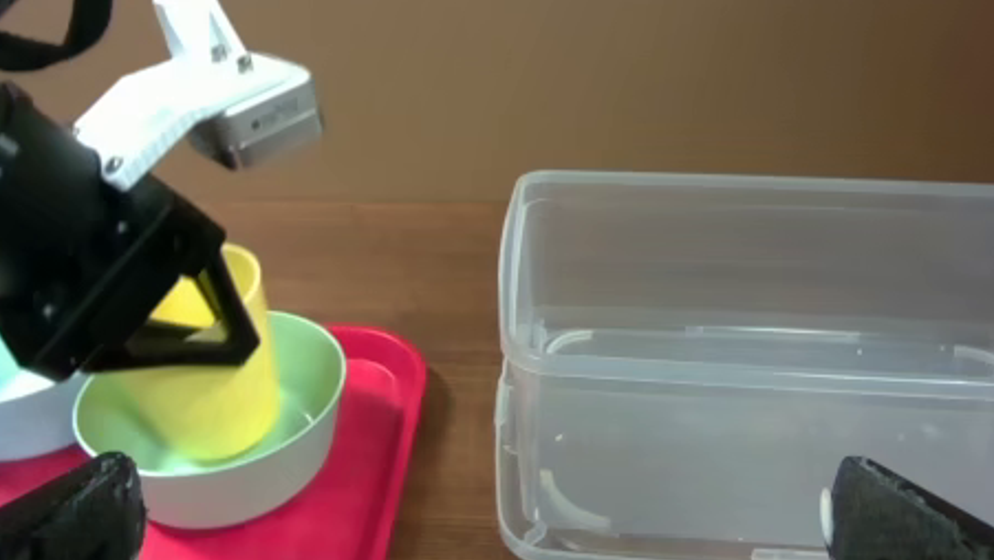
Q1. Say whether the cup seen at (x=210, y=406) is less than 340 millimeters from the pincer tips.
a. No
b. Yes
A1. b

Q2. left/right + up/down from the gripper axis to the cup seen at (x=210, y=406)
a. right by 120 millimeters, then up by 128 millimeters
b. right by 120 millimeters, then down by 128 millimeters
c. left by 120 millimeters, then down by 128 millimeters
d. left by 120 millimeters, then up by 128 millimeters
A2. c

